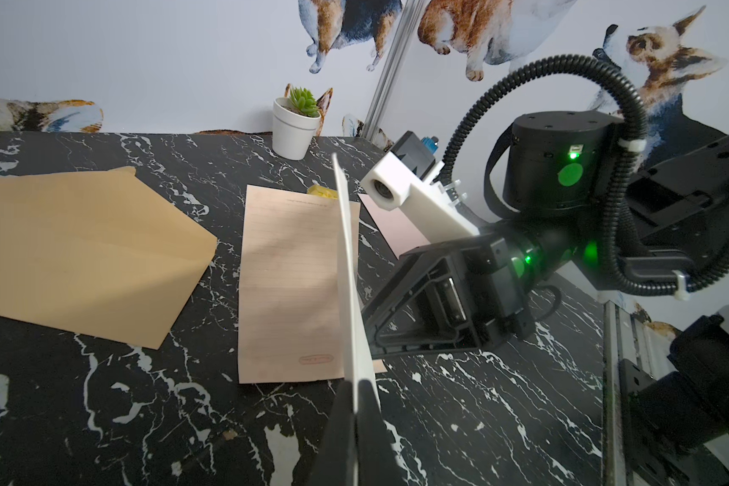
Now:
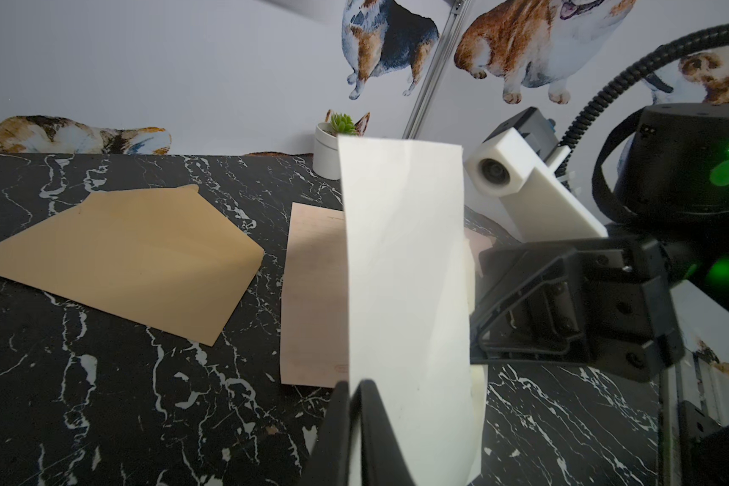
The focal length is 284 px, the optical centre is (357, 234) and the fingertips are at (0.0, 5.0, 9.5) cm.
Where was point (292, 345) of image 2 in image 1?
[252, 340]
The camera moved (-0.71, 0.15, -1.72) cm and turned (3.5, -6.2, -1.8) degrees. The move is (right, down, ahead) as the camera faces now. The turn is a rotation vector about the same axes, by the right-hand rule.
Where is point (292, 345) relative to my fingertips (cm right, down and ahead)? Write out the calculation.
In image 1: (252, 340)
Lens distortion: small
With the camera's turn undone = (252, 340) rotated by (-3.5, 6.2, 1.8) degrees = (280, 353)
Parallax in x = 280 − 292 = -12 px
Pixels from centre = 280 − 357 = -77 px
Depth = (focal length × move right − pixels from centre × move ahead) ÷ parallax = (284 × (-0.71) − (-77) × (-1.72)) ÷ (-12) = (-201.64 − 132.44) ÷ (-12) = -334.08 ÷ (-12) = 27.8 cm
Right of the camera ≈ -6.3 cm
Down from the camera ≈ 10.2 cm
From the fingertips = (right, down, depth) − fingertips = (-6.3, 10.2, 27.8) − (0.0, 5.0, 9.5) = (-6.3, 5.2, 18.3) cm
Is that point where the fingertips would close? no
